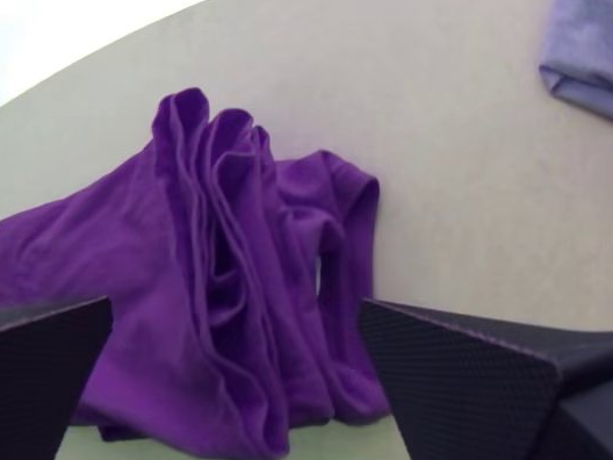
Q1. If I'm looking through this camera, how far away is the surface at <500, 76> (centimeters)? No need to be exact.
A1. 21cm

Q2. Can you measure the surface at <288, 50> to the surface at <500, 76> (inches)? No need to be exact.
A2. 6in

